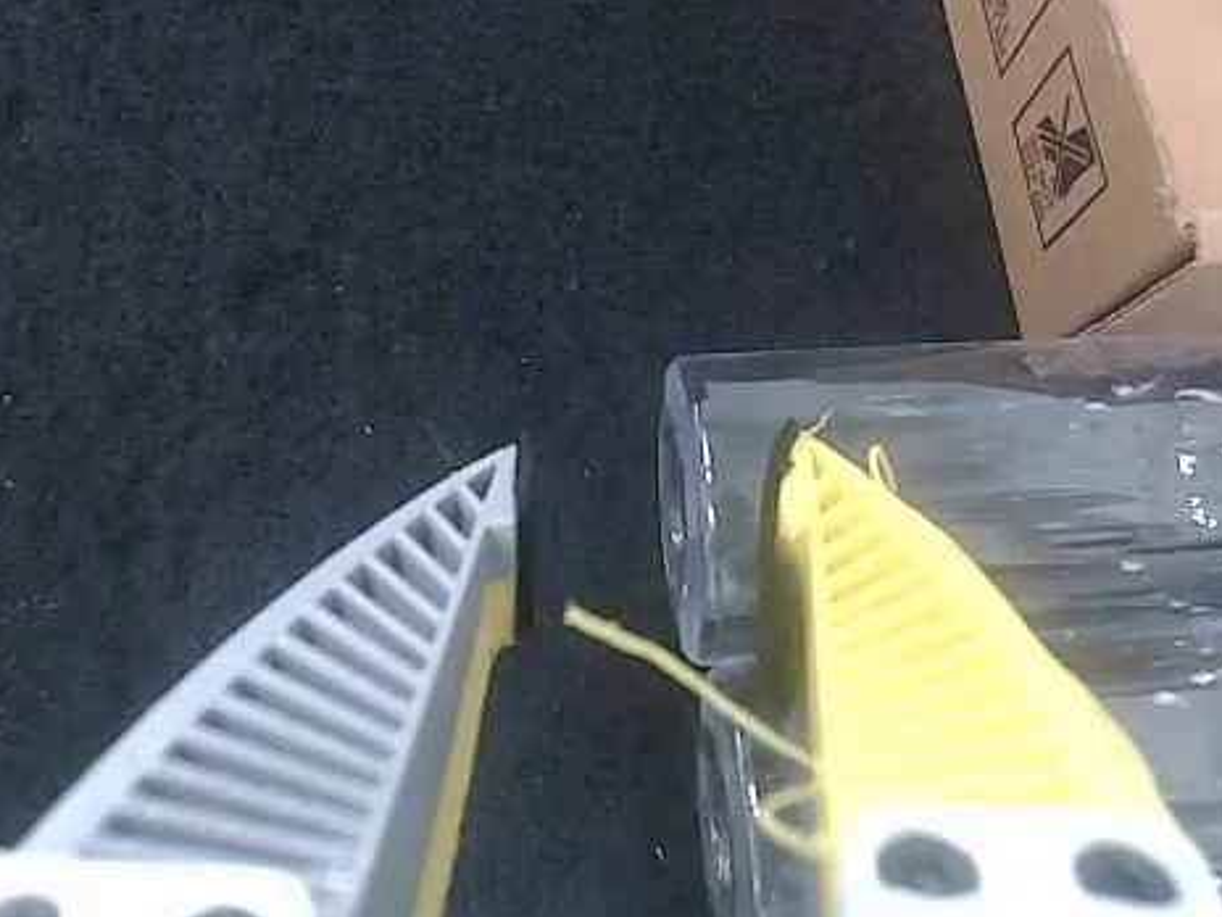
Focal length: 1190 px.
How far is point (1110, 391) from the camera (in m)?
0.164
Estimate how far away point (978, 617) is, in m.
0.103
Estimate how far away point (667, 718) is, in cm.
18.2
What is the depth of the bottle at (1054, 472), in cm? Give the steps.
True span ≈ 3.9 cm
Edges: (1047, 342), (1063, 626)
Span in the image = √((1063 − 1047)² + (626 − 342)²) = 284 px
Distance from the camera = focal length × true span / span in the image = 1190 × 3.9 / 284 = 16.3 cm
